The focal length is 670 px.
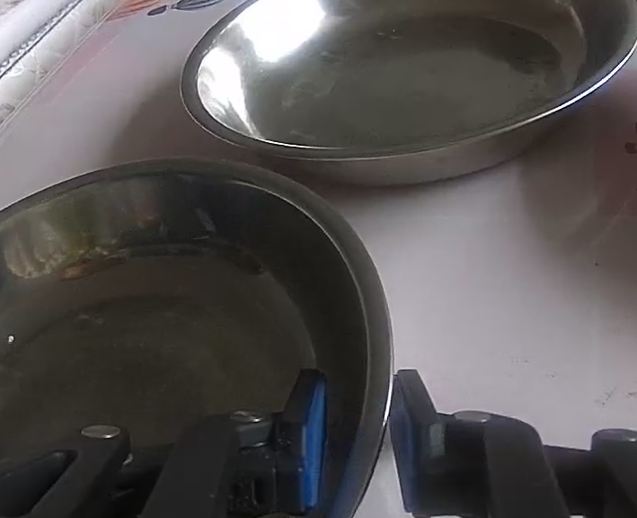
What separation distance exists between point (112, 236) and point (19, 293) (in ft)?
0.128

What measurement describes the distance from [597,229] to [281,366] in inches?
4.35

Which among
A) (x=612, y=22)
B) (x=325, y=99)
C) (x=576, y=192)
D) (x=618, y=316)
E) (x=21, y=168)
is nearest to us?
(x=618, y=316)

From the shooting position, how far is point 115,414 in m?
0.183

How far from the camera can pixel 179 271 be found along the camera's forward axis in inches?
8.31

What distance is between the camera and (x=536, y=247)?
0.207 metres

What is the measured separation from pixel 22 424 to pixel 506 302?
0.150 metres

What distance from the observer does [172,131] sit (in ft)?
1.057

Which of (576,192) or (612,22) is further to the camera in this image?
(612,22)

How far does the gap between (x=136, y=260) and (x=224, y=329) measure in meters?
0.046

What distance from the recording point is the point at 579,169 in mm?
227

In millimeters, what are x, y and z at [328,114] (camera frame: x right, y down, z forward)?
(4, -63, 291)

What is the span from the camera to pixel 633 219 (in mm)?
204

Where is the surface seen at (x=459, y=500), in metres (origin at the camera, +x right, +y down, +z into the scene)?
(0.020, 0.036, 0.093)

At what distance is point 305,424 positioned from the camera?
4.14 inches

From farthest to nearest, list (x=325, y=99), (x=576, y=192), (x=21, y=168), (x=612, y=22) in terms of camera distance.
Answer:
(x=21, y=168) > (x=325, y=99) > (x=612, y=22) > (x=576, y=192)

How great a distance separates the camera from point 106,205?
214 millimetres

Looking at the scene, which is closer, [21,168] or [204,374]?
[204,374]

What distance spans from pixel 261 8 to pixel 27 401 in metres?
0.226

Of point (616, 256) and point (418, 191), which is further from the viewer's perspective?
point (418, 191)

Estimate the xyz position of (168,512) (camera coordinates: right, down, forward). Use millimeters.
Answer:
(-17, 28, 70)

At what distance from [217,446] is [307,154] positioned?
5.84 inches

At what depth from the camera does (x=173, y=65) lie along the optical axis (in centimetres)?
37.9
